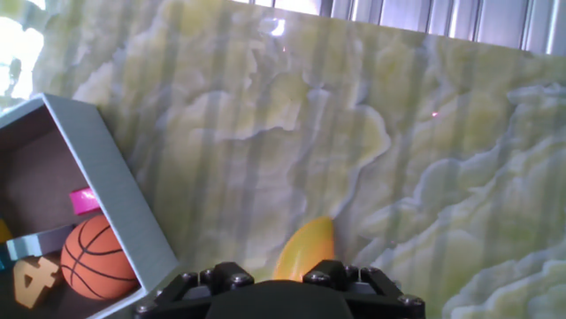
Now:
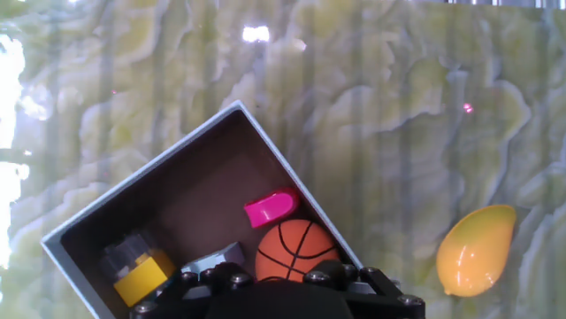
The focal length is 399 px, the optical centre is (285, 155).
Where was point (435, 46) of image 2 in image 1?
[302, 60]
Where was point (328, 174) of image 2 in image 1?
[172, 173]
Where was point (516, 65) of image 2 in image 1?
[384, 91]
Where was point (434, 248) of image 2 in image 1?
[266, 260]
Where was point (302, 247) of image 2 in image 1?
[93, 244]
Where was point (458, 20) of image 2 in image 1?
[331, 37]
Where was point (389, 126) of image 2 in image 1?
[241, 135]
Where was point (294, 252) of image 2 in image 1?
[84, 246]
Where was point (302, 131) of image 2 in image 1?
[154, 127]
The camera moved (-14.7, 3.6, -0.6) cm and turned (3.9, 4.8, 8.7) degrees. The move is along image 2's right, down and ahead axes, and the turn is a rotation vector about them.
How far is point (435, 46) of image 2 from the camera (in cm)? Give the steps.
Match in image 1: (302, 60)
Lens distortion: small
Without the rotation = (302, 60) rotated by (-3.9, -4.8, -8.7) degrees = (256, 89)
Shift in x = 256 - 435 = -179 px
Pixels from centre = 256 - 285 = -29 px
Depth = (focal length × move right - pixels from centre × move ahead) / shift = (399 × (-14.7) - (-29) × (-0.6)) / (-179) = (-5865.3 - 17.4) / (-179) = -5882.7 / (-179) = 32.9 cm
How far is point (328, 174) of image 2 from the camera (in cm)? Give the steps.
Match in image 1: (172, 173)
Lens distortion: small
Without the rotation = (172, 173) rotated by (-3.9, -4.8, -8.7) degrees = (140, 221)
Shift in x = 140 - 328 = -188 px
Pixels from centre = 140 - 285 = -145 px
Depth = (focal length × move right - pixels from centre × move ahead) / shift = (399 × (-14.7) - (-145) × (-0.6)) / (-188) = (-5865.3 - 87) / (-188) = -5952.3 / (-188) = 31.7 cm
